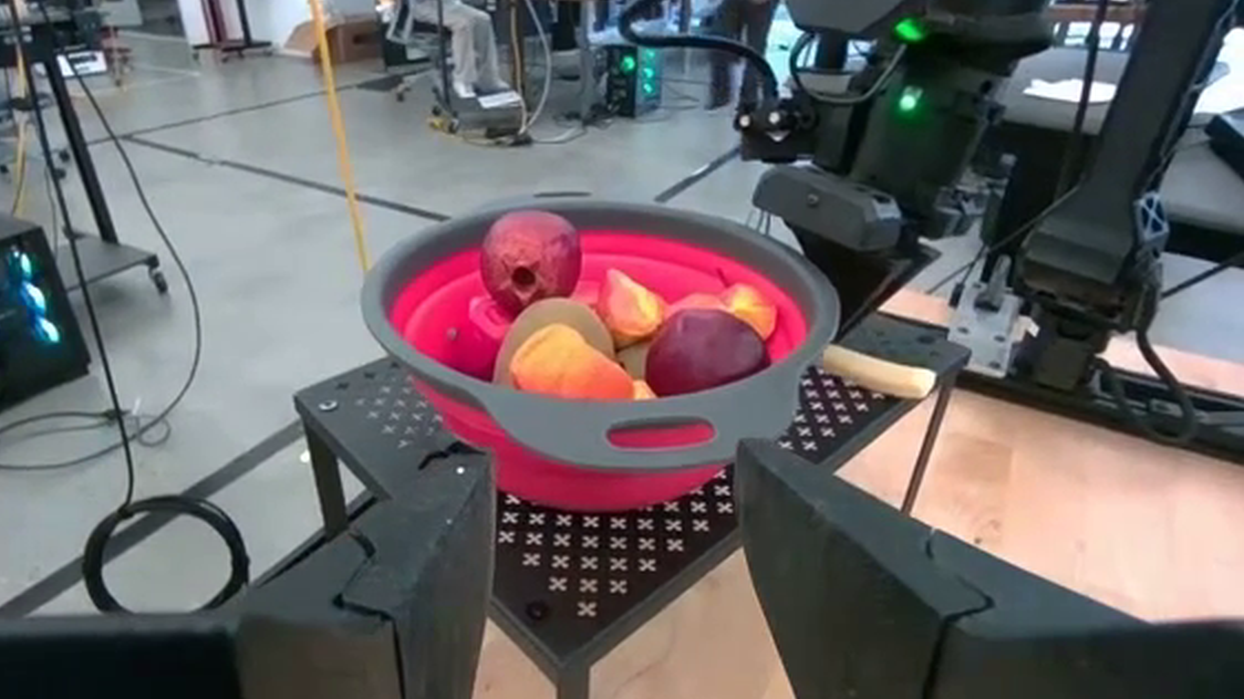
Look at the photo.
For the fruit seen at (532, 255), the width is 44 mm.
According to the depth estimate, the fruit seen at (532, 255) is 303 mm from the camera.
